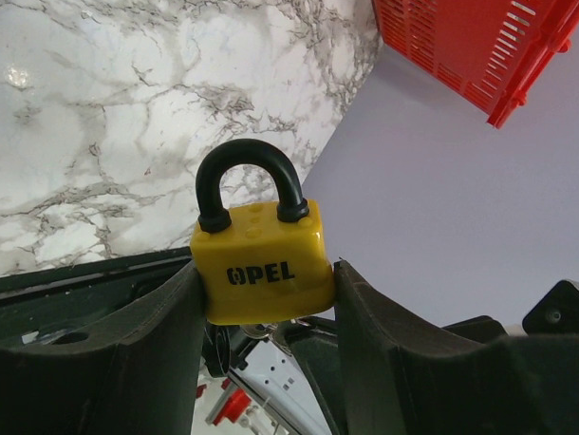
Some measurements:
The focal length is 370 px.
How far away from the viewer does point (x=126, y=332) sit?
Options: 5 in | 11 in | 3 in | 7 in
3 in
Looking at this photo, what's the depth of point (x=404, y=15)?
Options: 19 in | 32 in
19 in
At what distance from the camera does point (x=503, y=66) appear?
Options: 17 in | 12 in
17 in
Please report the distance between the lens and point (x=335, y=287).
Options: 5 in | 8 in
5 in
